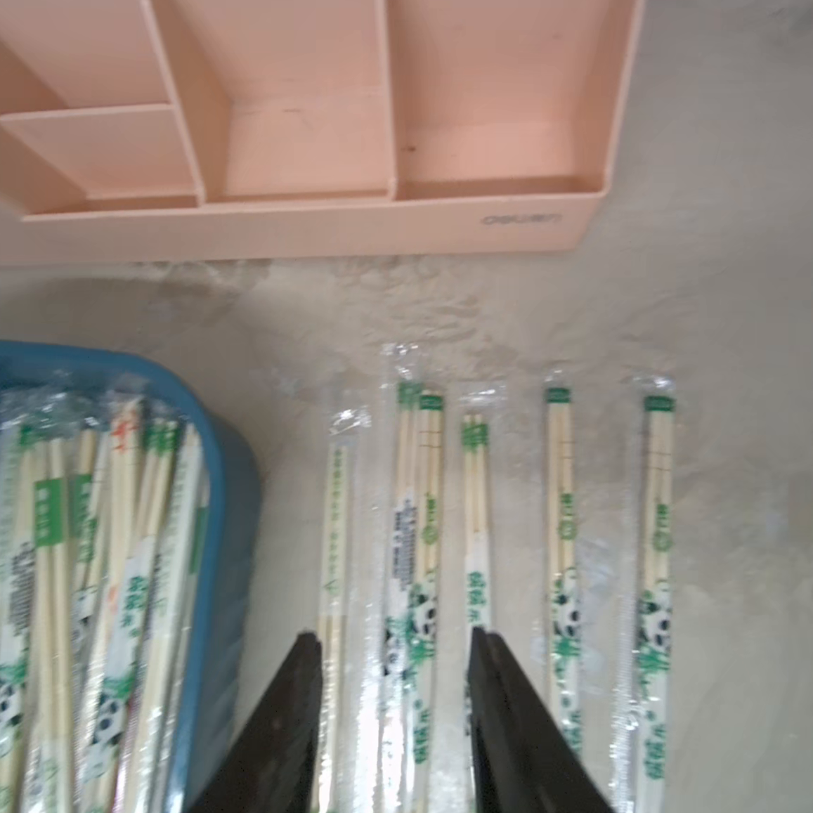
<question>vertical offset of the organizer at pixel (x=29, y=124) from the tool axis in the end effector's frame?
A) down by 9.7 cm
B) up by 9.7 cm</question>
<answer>B</answer>
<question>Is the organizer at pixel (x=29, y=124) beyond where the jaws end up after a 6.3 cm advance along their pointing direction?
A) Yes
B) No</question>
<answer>A</answer>
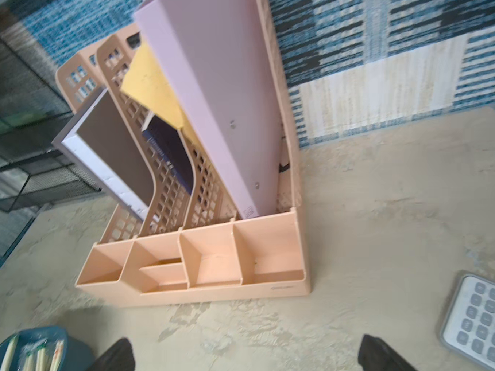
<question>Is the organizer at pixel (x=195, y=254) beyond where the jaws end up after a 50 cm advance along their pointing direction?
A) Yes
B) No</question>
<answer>B</answer>
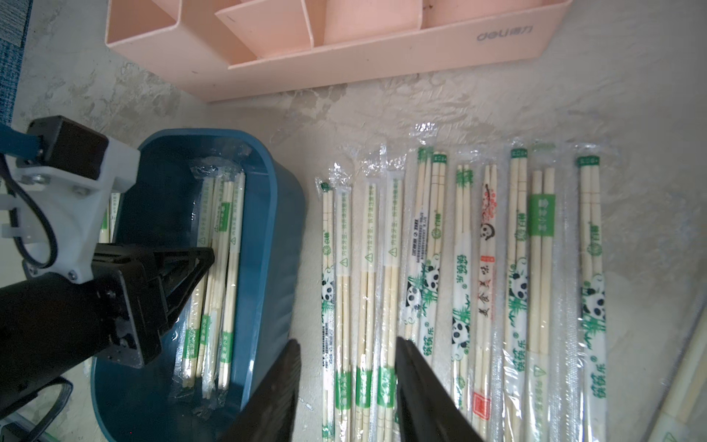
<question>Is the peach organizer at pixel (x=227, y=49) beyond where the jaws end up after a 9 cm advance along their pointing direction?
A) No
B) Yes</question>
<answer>B</answer>
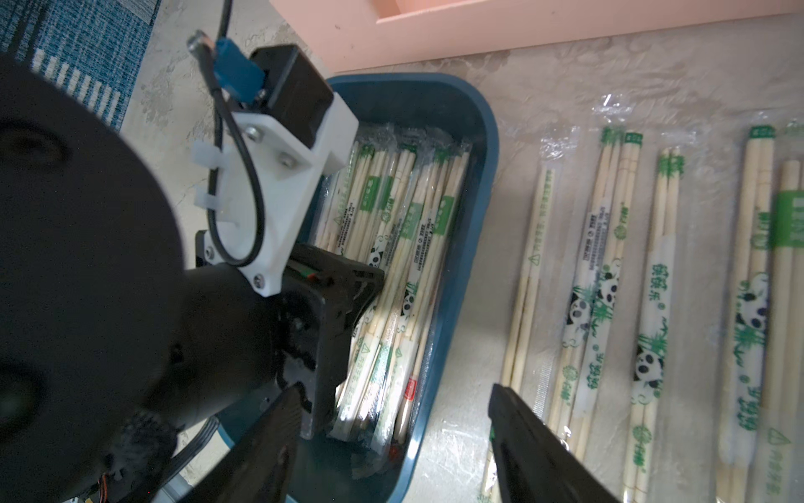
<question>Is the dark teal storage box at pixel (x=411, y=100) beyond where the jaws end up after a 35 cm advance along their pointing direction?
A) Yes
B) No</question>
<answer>B</answer>
